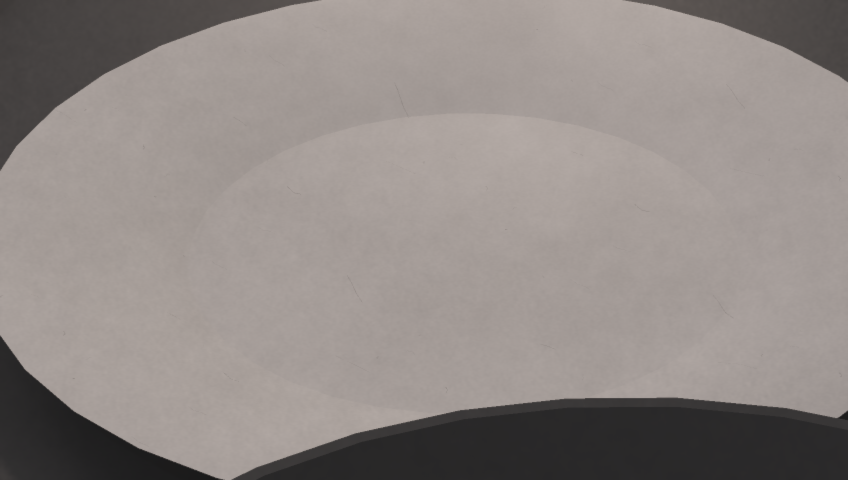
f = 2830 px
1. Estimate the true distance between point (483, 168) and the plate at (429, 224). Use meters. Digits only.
0.029
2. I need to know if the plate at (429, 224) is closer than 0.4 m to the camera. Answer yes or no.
no
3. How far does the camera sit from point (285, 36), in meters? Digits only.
0.733
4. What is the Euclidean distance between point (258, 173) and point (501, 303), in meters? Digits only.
0.083
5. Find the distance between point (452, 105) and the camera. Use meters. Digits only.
0.718
